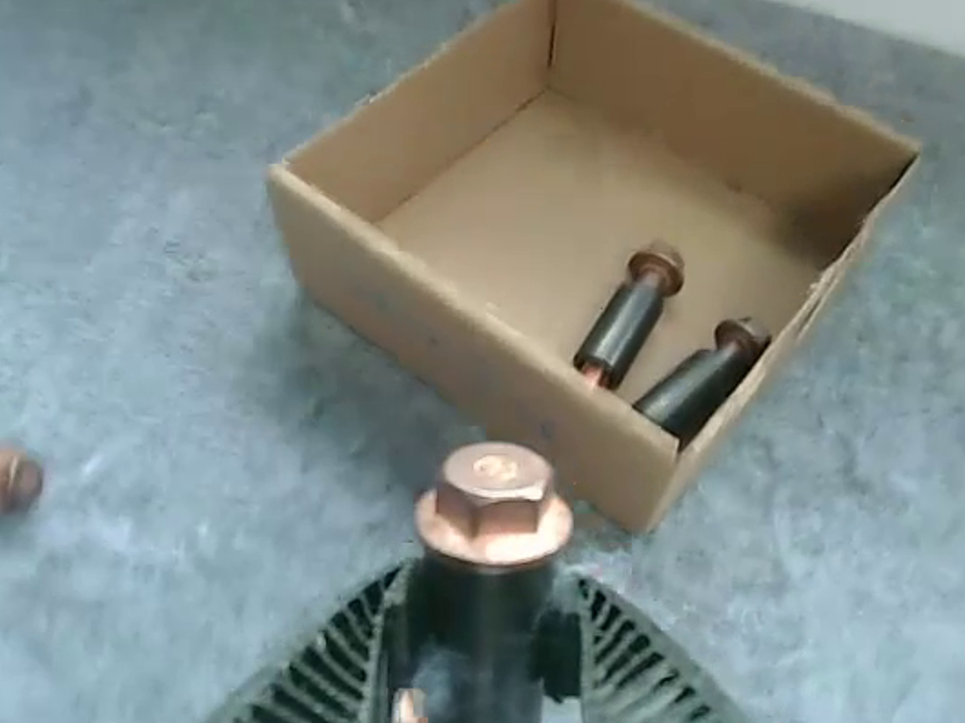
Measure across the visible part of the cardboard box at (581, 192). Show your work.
Physical size ≈ 16.2 cm
Endpoints: (435, 387), (699, 37)
Apparent size = √((699 − 435)² + (387 − 37)²) = 438 px
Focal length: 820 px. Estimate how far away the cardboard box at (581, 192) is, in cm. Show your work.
Distance from the camera = focal length × physical size / apparent size = 820 × 16.2 / 438 = 30.3 cm
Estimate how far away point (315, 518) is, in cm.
25.4
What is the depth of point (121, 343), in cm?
28.5
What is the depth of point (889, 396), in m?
0.287
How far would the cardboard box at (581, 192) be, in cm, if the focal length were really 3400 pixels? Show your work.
Distance from the camera = focal length × physical size / apparent size = 3400 × 16.2 / 438 = 125.8 cm
